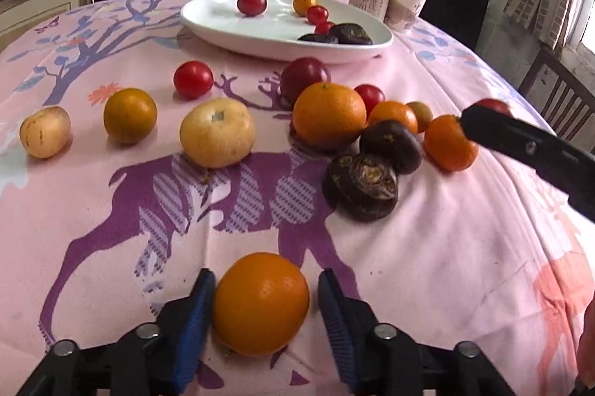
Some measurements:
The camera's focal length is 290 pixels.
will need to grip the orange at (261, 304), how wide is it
approximately 1.4 inches
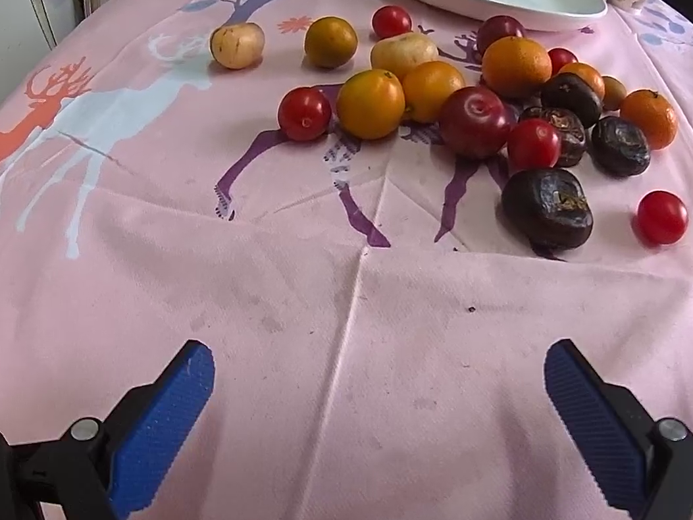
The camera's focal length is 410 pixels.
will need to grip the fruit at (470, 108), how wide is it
approximately 1.5 inches
